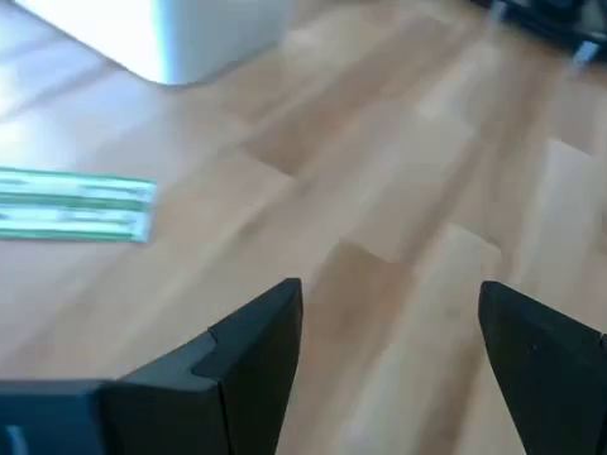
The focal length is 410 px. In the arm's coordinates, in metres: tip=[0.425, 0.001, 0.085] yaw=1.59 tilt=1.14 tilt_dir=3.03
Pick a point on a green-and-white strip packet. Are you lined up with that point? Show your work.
Green-and-white strip packet: at (14, 202)
Going straight down, the gripper lands at: (336, 405)
Offset right in the picture ≈ -0.151 m
Offset up in the picture ≈ 0.071 m
Picture right, in the arm's axes = (cos(yaw), sin(yaw)) = (cos(1.59), sin(1.59)) = (-0.019, 1.000)
Picture up, in the arm's axes = (-sin(yaw), cos(yaw)) = (-1.000, -0.019)
Move = offset right * picture right + offset up * picture up = -0.151 * (-0.019, 1.000) + 0.071 * (-1.000, -0.019) = (-0.068, -0.152) m
Target = tip + move = (0.425, 0.001) + (-0.068, -0.152) = (0.357, -0.151) m
Distance to move = sqrt((-0.068)^2 + (-0.152)^2) = 0.167 m
Lined up (within 0.02 m)? 0.167 >= 0.02, so no
